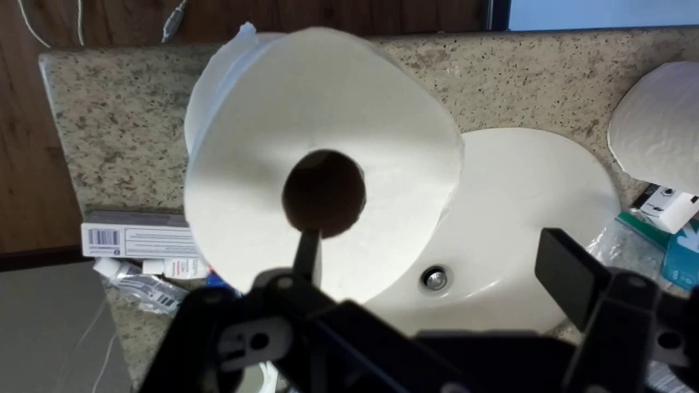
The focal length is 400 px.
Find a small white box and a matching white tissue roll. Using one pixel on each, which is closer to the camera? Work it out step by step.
Small white box: pixel (122, 233), depth ≈ 36.9 cm
Matching white tissue roll: pixel (317, 96), depth ≈ 16.5 cm
Depths: 16.5 < 36.9
Answer: matching white tissue roll
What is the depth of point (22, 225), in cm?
116.9
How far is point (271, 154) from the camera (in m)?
0.17
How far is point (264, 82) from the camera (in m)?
0.16
